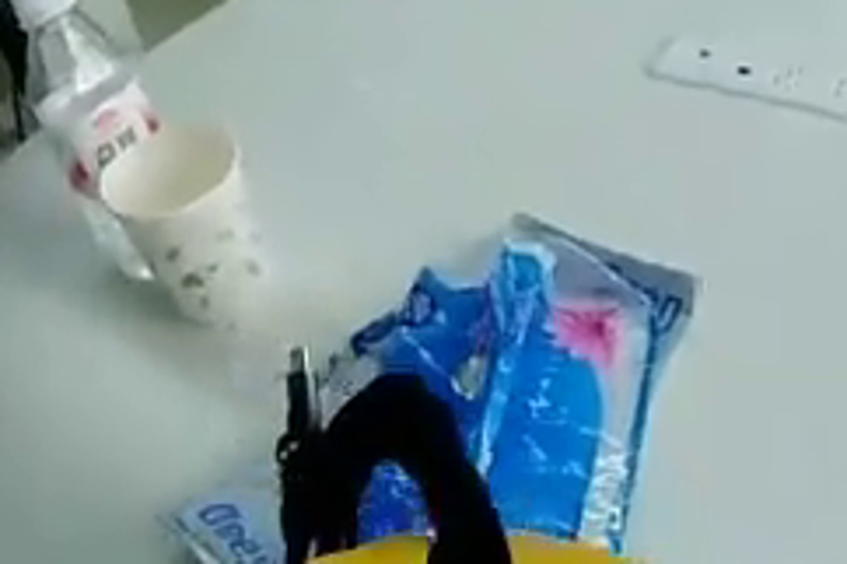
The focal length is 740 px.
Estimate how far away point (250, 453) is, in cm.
29.5
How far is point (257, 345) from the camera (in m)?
0.344
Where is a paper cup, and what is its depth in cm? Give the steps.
Pixel: (222, 278)
Endpoints: (147, 140), (261, 304)
Apparent size = √((261 − 147)² + (304 − 140)²) = 200 px
True size ≈ 10.1 cm
Distance = focal length × true size ÷ apparent size = 740 × 10.1 ÷ 200 = 37.4 cm
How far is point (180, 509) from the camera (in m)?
0.253
